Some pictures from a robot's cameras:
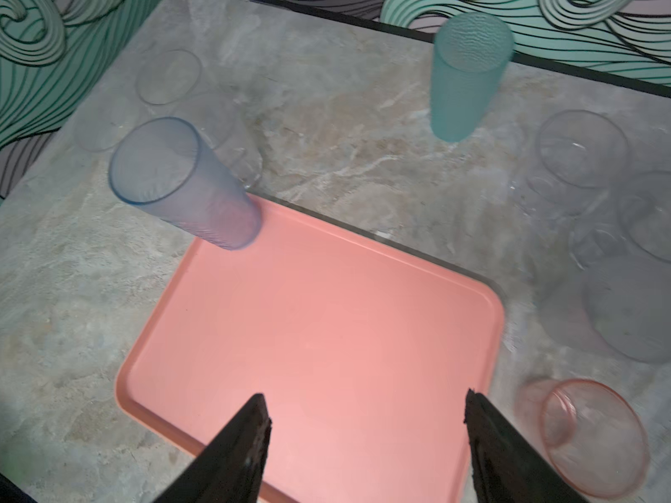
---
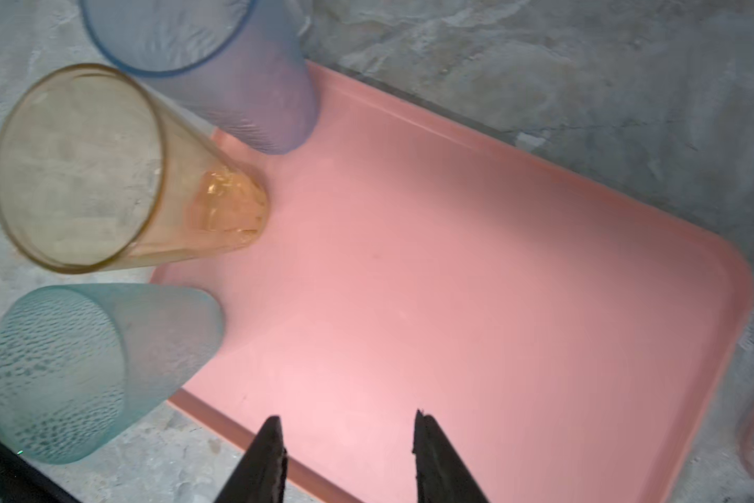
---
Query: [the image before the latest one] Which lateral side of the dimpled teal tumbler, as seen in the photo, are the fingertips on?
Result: left
